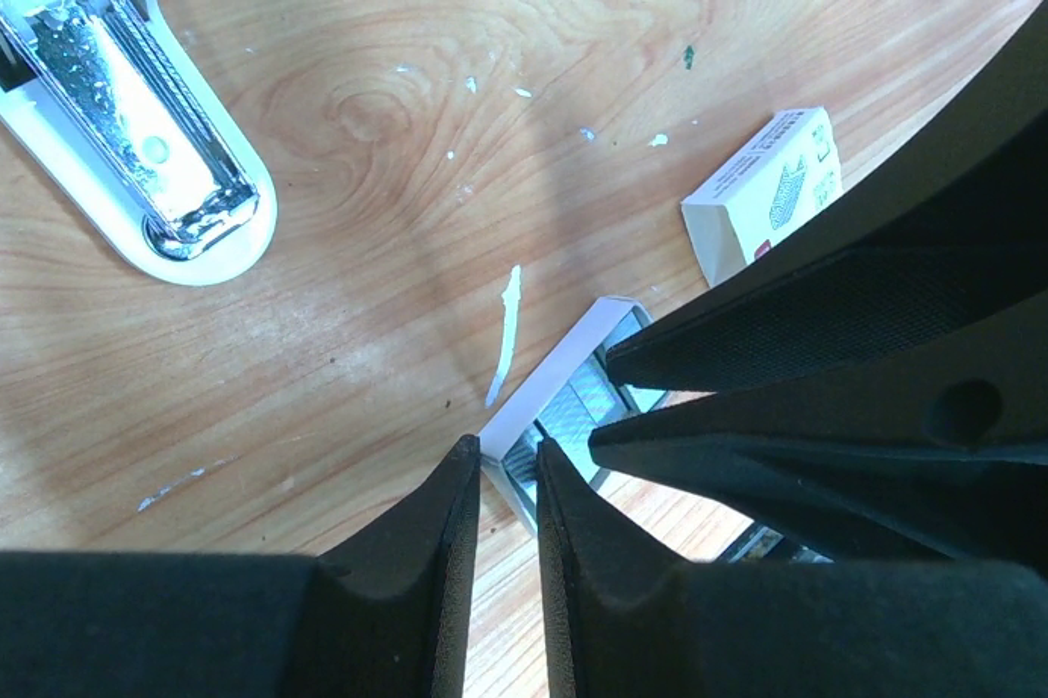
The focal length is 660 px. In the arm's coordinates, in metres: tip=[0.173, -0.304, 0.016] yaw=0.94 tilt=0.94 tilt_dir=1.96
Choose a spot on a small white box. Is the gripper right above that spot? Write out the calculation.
Small white box: at (776, 185)
Where the gripper would land: (505, 451)
Gap right in the picture ≈ 0.086 m
Gap up in the picture ≈ 0.068 m
Picture right, in the arm's axes = (cos(yaw), sin(yaw)) = (cos(0.94), sin(0.94)) = (0.590, 0.808)
Picture up, in the arm's axes = (-sin(yaw), cos(yaw)) = (-0.808, 0.590)
Move = gap right * picture right + gap up * picture up = 0.086 * (0.590, 0.808) + 0.068 * (-0.808, 0.590) = (-0.004, 0.110) m
Target = tip + move = (0.173, -0.304) + (-0.004, 0.110) = (0.169, -0.194) m
Length of the move = sqrt((-0.004)^2 + 0.110^2) = 0.110 m
Lined up (within 0.02 m)? 0.110 >= 0.02, so no
